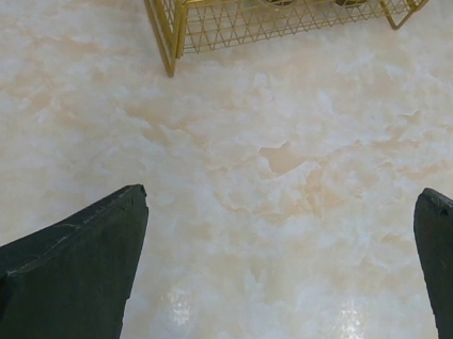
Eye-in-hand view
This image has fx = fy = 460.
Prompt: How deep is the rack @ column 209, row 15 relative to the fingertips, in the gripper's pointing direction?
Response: 308 millimetres

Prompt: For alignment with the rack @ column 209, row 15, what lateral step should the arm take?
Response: left: 66 millimetres

